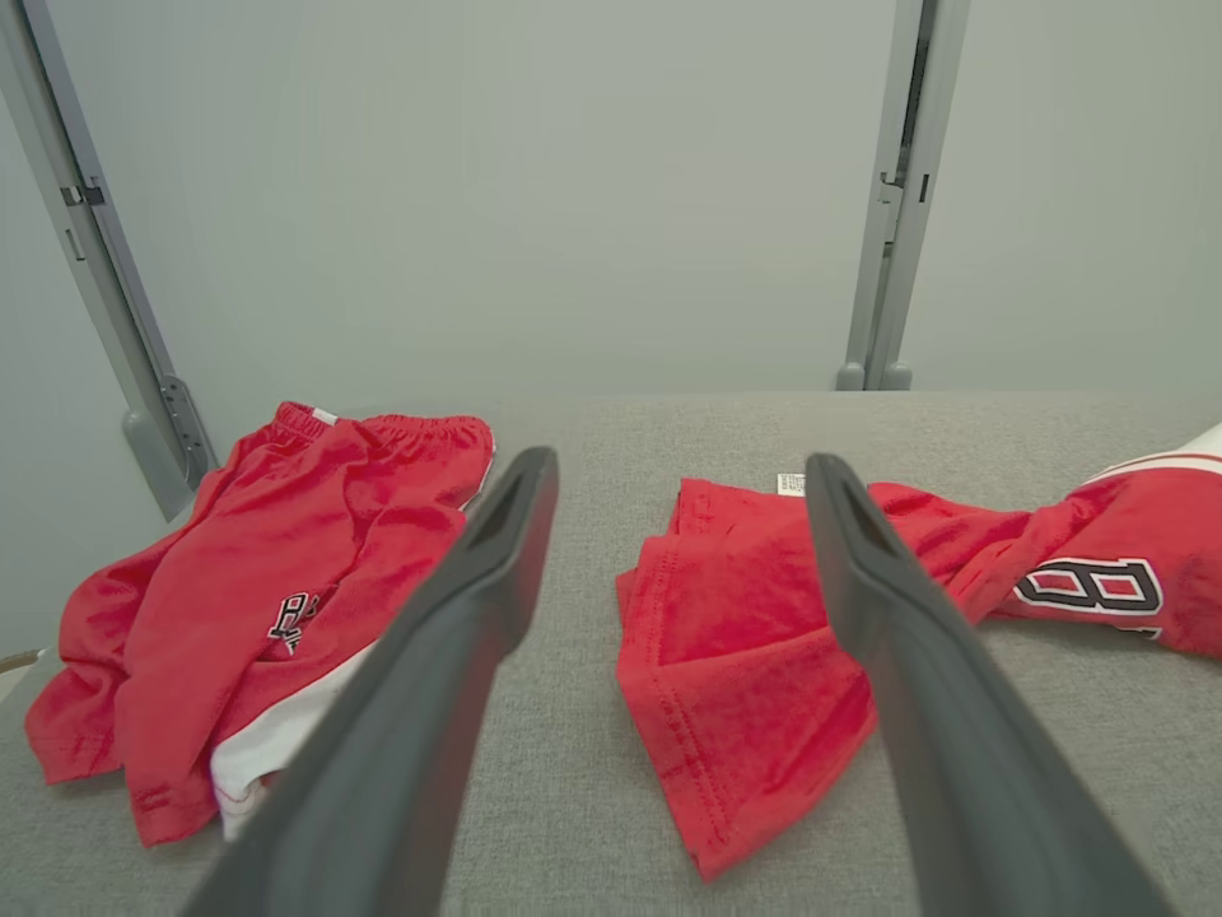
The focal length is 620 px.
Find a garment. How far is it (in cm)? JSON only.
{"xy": [224, 619], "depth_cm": 26.0}
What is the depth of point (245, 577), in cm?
29.4
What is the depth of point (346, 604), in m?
0.274
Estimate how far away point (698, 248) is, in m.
0.821
